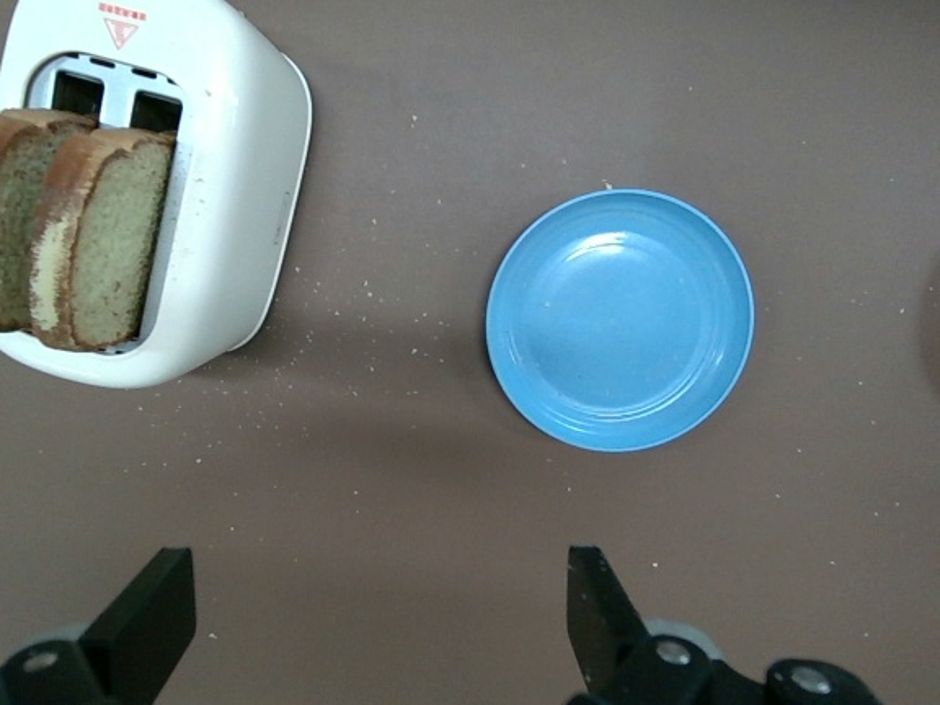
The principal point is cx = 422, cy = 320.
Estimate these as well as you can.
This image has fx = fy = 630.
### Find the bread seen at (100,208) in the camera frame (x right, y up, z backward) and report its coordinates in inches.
(-5.5, 1.9, -10.7)

